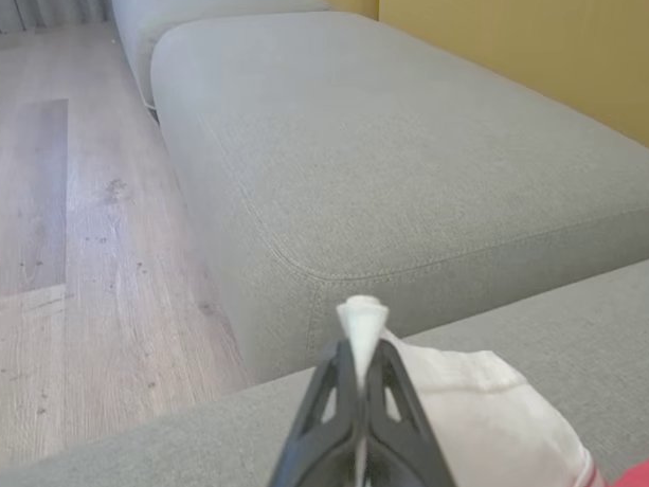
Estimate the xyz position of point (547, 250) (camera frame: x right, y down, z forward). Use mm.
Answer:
(229, 7, 523)

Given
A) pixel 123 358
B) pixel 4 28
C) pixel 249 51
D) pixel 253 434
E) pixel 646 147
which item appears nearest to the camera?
pixel 253 434

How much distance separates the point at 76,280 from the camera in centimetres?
105.0

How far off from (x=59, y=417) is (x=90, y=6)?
294.2 cm

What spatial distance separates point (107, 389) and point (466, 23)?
97.2 centimetres

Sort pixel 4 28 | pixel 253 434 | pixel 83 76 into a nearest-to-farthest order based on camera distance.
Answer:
pixel 253 434 → pixel 83 76 → pixel 4 28

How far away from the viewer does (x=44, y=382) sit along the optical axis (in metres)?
0.818

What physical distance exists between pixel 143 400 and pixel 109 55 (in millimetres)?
2141

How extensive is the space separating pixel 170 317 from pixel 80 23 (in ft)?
9.068

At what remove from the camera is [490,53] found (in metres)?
1.042

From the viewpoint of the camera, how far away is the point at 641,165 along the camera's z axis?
61.7 centimetres

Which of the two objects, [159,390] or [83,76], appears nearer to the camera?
[159,390]

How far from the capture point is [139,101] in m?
1.969

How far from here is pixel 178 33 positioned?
1.247 meters

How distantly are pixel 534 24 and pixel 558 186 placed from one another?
0.488 metres

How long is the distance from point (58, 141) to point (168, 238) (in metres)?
0.741

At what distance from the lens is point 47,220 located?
1.250m

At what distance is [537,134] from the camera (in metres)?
0.660

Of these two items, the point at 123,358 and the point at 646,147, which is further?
the point at 123,358

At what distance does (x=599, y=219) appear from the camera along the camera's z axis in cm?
54.6

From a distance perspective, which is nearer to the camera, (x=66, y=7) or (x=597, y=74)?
(x=597, y=74)

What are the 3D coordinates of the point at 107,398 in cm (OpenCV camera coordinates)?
(-33.4, 23.8, 78.8)

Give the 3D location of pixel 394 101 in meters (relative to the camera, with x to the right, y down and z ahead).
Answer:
(0.099, -0.198, 0.753)
